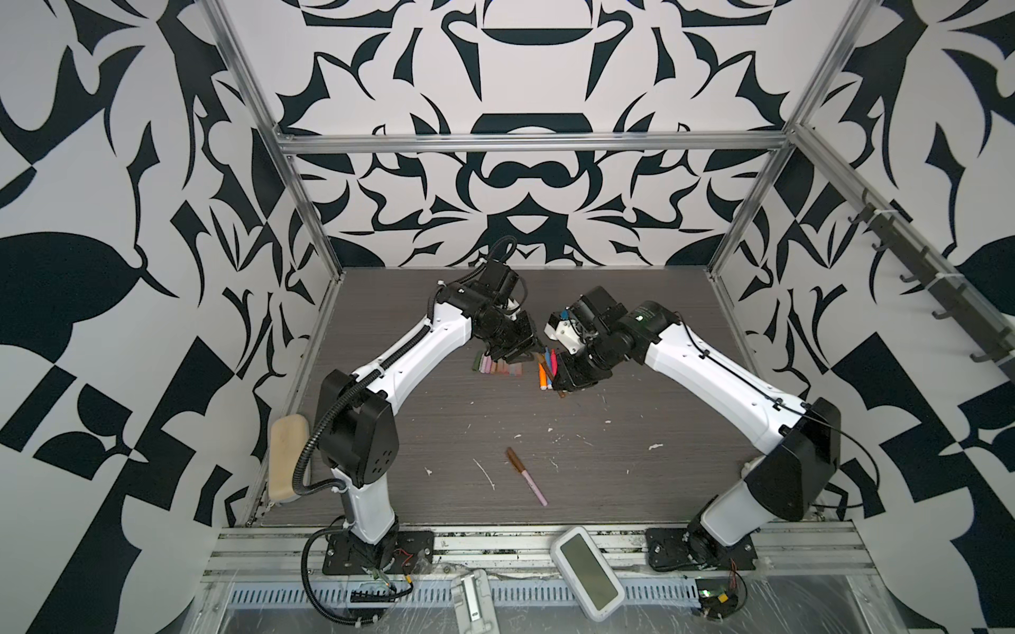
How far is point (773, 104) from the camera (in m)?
0.904
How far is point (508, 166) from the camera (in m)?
1.006
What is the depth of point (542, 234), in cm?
118.6
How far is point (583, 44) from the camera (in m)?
0.804
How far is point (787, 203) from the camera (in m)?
0.978
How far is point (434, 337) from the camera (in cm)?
55.1
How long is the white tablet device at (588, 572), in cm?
14.0
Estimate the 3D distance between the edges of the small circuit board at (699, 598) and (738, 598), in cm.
7.0
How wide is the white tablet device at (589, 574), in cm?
8.1
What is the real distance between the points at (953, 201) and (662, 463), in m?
0.659
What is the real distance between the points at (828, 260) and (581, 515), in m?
0.738
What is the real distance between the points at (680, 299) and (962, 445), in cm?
67.2
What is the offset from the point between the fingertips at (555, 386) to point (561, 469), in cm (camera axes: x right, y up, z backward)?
2.1, -19.2, -7.5
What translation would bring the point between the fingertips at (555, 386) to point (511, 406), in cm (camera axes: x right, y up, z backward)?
-8.4, -8.1, -17.8
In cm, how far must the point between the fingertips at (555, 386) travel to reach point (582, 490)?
23.6
